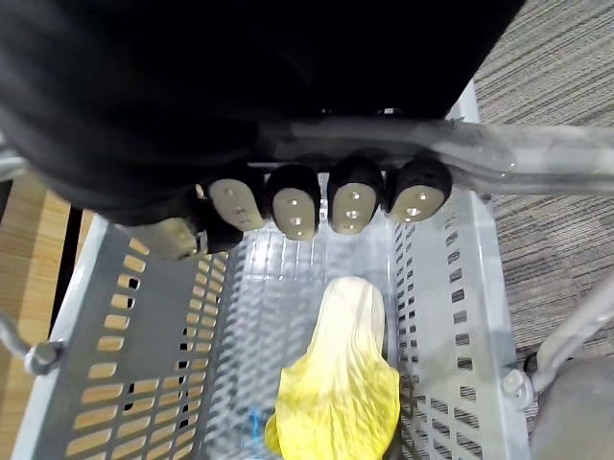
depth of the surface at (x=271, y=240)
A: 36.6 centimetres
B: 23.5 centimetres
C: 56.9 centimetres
A: 36.6 centimetres
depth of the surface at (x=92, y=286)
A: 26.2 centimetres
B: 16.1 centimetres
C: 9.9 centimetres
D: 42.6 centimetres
B: 16.1 centimetres
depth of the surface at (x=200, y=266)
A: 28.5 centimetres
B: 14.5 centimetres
A: 28.5 centimetres
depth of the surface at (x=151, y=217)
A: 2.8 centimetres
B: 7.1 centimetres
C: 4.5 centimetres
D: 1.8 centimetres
B: 7.1 centimetres
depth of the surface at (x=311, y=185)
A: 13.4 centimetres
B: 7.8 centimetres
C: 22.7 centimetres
B: 7.8 centimetres
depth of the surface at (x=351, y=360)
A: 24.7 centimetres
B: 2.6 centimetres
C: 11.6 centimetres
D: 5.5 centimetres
A: 24.7 centimetres
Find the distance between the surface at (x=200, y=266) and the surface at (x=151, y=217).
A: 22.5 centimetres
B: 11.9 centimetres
A: 22.5 centimetres
